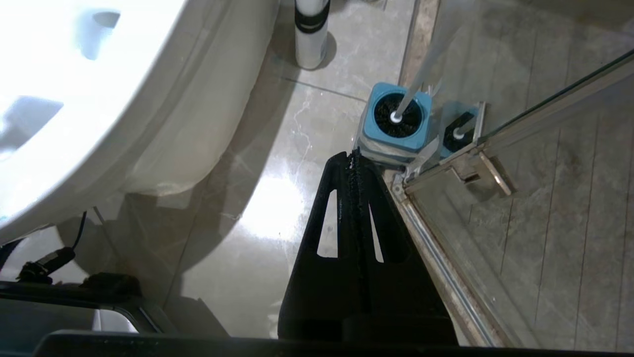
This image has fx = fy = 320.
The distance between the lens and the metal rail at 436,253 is 596 mm.
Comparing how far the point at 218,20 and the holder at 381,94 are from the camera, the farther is the holder at 381,94.
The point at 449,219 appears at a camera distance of 612 mm.
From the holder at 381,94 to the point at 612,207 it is 571 mm.
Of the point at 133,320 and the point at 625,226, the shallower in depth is the point at 133,320.
